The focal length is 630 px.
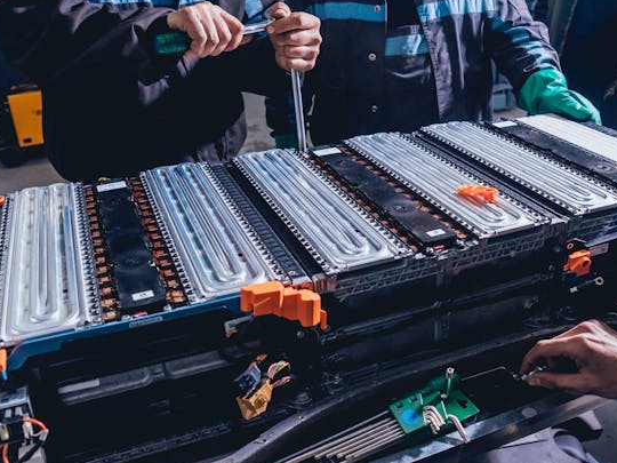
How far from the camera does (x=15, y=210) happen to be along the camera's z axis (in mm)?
1580

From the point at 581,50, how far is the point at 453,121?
4.59 ft

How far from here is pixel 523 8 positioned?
2.51 meters

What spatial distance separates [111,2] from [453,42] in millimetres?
1248

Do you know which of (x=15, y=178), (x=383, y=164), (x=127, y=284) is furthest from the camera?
(x=15, y=178)

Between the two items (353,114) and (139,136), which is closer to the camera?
(139,136)

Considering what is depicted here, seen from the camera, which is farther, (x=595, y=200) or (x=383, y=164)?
(x=383, y=164)

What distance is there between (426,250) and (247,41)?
1061 mm

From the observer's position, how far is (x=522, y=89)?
236 centimetres

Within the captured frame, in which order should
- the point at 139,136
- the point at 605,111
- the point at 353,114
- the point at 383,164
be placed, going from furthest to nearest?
the point at 605,111 → the point at 353,114 → the point at 139,136 → the point at 383,164

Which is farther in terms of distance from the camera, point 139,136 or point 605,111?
point 605,111

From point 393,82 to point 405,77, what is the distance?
0.16 ft

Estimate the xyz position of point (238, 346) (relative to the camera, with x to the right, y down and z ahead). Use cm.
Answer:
(-14, 23, 128)

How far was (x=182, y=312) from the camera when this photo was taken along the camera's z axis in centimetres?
118

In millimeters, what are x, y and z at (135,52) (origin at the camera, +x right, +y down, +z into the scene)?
(-455, -473, 1701)

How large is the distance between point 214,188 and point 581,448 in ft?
3.83

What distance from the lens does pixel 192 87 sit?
6.89ft

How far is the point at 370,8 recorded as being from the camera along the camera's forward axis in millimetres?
2367

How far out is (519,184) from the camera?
158cm

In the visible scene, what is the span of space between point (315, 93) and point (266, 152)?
31.6 inches

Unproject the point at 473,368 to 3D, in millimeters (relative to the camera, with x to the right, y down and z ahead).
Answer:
(398, 330, 1495)

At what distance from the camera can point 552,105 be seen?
2.18 metres

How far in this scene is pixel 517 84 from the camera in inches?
94.4
